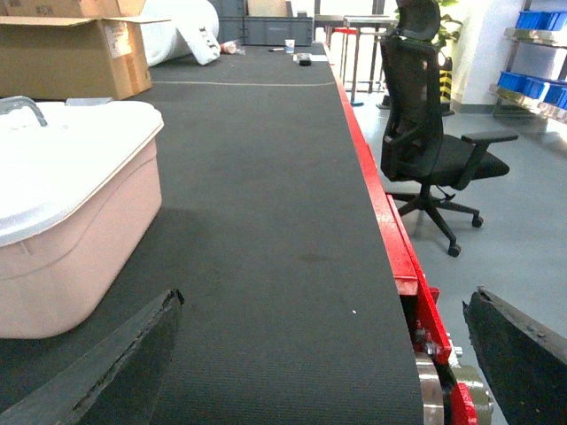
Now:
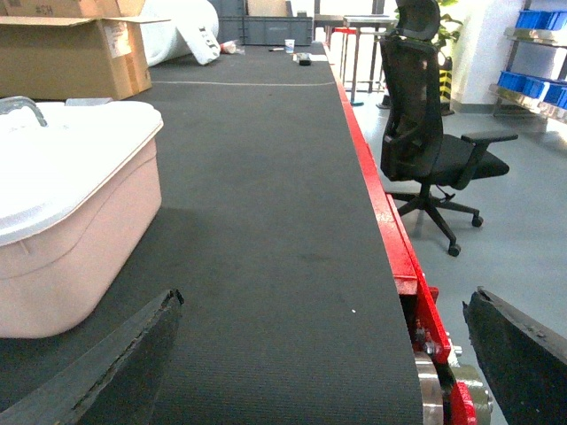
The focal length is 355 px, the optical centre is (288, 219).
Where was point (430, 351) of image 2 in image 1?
[430, 351]
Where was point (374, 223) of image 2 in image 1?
[374, 224]
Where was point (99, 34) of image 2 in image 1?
[99, 34]
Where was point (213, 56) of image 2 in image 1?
[213, 56]
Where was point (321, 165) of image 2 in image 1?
[321, 165]
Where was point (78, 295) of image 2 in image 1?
[78, 295]
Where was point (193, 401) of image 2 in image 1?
[194, 402]
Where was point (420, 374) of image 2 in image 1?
[420, 375]
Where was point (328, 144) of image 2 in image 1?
[328, 145]
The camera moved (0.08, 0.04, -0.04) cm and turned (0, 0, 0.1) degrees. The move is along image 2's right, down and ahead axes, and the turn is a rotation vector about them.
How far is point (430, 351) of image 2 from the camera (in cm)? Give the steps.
Match in image 1: (430, 351)
Lens distortion: small
Corrected for the turn = (430, 351) rotated by (0, 0, -0.1) degrees = (430, 351)
Parallax in x = 430 − 430 = 0 px, too small to triangulate
Depth ≈ 37.6 cm
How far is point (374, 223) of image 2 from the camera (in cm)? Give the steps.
Match in image 1: (374, 224)
Lens distortion: small
Corrected for the turn = (374, 224) rotated by (0, 0, -0.1) degrees = (374, 224)
Parallax in y = 224 − 223 = 1 px, too small to triangulate
Depth ≈ 54.0 cm
